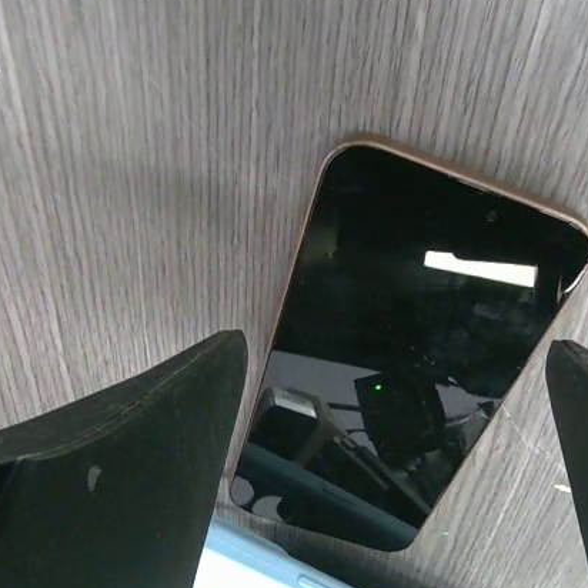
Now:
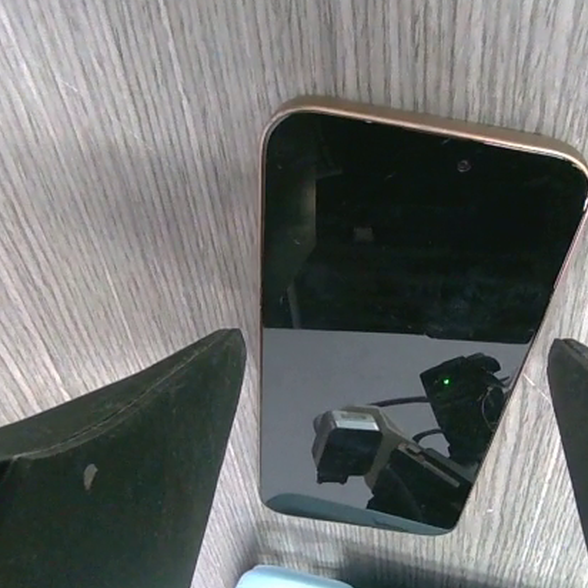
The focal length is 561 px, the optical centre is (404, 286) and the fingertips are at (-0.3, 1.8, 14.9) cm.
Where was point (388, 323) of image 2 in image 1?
[396, 341]
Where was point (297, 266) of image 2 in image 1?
[326, 274]
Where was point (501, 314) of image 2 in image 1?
[496, 349]
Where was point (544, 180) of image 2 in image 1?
[555, 239]
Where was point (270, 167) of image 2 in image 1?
[324, 188]
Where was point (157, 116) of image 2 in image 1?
[226, 121]
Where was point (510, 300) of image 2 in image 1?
[506, 337]
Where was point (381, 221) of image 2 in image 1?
[412, 250]
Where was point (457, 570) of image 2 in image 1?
[405, 586]
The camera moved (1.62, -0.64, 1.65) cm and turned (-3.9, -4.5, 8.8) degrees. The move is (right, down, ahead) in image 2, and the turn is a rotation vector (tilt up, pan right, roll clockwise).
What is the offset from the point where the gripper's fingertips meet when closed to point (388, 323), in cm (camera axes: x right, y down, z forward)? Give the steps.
In image 1: (396, 341)
Lens distortion: small
With the camera's turn undone = (396, 341) rotated by (3.9, 4.5, -8.8) degrees = (445, 300)
Disparity in x = 445 - 388 = 57 px
Pixels from centre = 445 - 404 = 41 px
Depth = (focal length * move right - pixels from centre * move ahead) / disparity = (561 * 1.62 - 41 * 1.65) / 57 = (908.82 - 67.65) / 57 = 841.17 / 57 = 14.8 cm
Right of the camera = (x - centre x) * depth / focal length = (388 - 404) * 14.8 / 561 = -0.4 cm
Down from the camera = (y - centre y) * depth / focal length = (323 - 286) * 14.8 / 561 = 1.0 cm
From the fingertips = (right, down, depth) - fingertips = (-0.4, 1.0, 14.8) - (-0.3, 1.8, 14.9) = (-0.1, -0.8, -0.1) cm
Between the fingers? maybe
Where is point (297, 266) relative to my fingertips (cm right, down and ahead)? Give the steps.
In image 1: (326, 274)
Lens distortion: small
With the camera's turn undone = (326, 274) rotated by (3.9, 4.5, -8.8) degrees = (366, 245)
Disparity in x = 366 - 297 = 69 px
Pixels from centre = 366 - 404 = -38 px
Depth = (focal length * move right - pixels from centre * move ahead) / disparity = (561 * 1.62 - (-38) * 1.65) / 69 = (908.82 - (-62.7)) / 69 = 971.52 / 69 = 14.1 cm
Right of the camera = (x - centre x) * depth / focal length = (297 - 404) * 14.1 / 561 = -2.7 cm
Down from the camera = (y - centre y) * depth / focal length = (266 - 286) * 14.1 / 561 = -0.5 cm
From the fingertips = (right, down, depth) - fingertips = (-2.7, -0.5, 14.1) - (-0.3, 1.8, 14.9) = (-2.4, -2.3, -0.8) cm
Between the fingers? no
